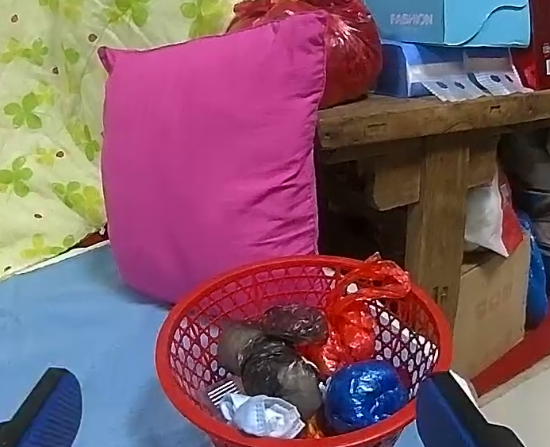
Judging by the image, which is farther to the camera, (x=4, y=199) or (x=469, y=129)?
(x=4, y=199)

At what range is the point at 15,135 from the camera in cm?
106.0

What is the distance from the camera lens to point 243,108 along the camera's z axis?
510mm

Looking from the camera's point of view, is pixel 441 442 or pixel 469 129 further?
pixel 469 129

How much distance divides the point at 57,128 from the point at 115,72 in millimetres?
521

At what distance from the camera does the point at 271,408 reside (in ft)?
0.99

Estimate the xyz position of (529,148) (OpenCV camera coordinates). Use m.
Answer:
(0.692, -0.206, 1.187)

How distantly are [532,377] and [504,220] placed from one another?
0.42 m

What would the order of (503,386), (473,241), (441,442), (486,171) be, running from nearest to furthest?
(441,442), (486,171), (473,241), (503,386)

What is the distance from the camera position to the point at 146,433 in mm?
462

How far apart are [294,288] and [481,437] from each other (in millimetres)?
411

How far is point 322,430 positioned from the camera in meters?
0.38

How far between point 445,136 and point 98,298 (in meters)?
0.59

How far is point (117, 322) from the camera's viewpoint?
662 millimetres

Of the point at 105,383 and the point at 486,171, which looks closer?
the point at 105,383

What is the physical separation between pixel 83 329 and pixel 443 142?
0.59 m

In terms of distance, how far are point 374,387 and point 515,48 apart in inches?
26.69

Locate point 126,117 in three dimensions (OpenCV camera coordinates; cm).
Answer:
(-19.7, -14.2, 62.3)

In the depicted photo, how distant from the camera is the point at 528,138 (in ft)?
3.91

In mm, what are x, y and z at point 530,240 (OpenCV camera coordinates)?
(598, 37, 1031)

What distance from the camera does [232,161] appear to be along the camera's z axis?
1.720 ft

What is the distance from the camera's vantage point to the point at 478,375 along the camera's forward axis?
3.412 ft

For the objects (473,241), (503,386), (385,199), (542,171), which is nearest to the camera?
(385,199)
